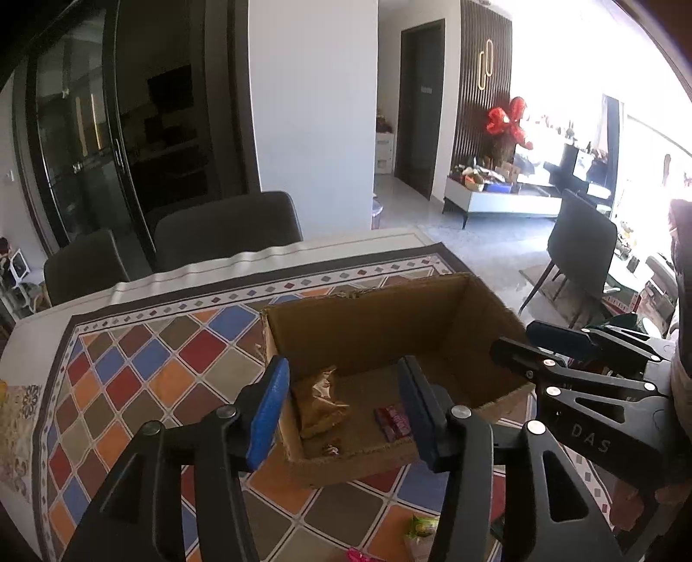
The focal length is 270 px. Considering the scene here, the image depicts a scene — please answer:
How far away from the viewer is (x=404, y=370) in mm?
106

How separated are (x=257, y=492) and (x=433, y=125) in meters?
3.185

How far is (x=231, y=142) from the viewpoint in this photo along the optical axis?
1098 millimetres

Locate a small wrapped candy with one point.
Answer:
(331, 450)

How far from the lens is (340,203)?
1375 mm

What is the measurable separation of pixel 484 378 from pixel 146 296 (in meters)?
0.638

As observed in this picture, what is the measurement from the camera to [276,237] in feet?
2.005

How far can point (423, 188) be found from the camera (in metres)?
2.837

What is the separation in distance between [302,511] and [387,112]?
12.632 feet

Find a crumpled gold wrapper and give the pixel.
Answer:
(320, 400)

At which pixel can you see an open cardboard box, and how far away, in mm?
(471, 320), 290 mm

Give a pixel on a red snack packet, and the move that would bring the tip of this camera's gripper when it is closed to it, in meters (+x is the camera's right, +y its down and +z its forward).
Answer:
[391,422], offset (0.057, 0.116, 0.153)

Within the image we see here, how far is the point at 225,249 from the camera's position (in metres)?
0.581

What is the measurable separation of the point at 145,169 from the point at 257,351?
323.9cm

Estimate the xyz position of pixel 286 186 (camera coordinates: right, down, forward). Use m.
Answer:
(-0.274, -0.530, 1.223)

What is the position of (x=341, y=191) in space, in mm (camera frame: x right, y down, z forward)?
(-7, -537, 1325)

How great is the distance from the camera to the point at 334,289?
483mm

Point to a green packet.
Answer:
(421, 528)

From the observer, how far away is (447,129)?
6.590 feet

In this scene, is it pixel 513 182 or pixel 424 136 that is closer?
pixel 513 182

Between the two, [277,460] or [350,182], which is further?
[350,182]
